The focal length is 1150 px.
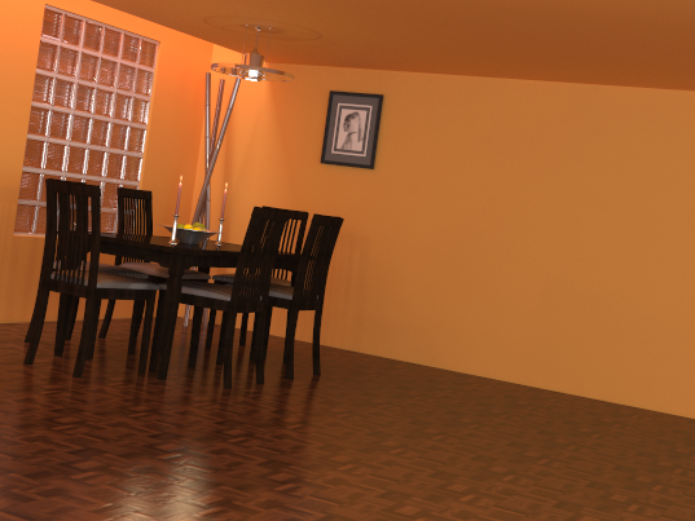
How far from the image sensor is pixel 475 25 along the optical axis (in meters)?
5.00

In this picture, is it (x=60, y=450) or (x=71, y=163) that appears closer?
(x=60, y=450)

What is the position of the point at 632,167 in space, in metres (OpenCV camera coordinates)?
(1.54, -0.51, 6.31)

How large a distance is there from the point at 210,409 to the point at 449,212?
8.78 feet

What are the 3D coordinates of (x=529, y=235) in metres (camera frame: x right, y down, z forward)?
(1.03, -0.14, 6.54)

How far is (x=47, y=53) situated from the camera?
6053mm

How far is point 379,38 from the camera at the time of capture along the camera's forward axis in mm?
5699

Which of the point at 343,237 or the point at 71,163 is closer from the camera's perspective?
the point at 71,163

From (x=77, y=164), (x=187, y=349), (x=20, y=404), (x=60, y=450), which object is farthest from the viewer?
(x=77, y=164)

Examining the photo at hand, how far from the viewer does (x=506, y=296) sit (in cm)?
659

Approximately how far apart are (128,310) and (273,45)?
6.18 feet

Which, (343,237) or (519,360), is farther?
(343,237)

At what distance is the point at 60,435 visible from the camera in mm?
3670

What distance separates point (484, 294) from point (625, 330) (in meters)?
0.81

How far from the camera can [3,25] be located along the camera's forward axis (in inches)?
224

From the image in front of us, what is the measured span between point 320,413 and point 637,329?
229 centimetres

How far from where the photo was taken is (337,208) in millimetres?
7054

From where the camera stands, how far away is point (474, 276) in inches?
263

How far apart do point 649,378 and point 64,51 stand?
3617 mm

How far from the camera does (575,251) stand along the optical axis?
643 cm

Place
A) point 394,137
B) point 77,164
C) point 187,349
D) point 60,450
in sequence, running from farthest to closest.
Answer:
point 394,137 > point 77,164 > point 187,349 > point 60,450

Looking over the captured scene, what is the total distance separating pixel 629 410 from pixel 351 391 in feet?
5.28

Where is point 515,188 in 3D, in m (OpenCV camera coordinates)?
(0.96, -0.42, 6.58)
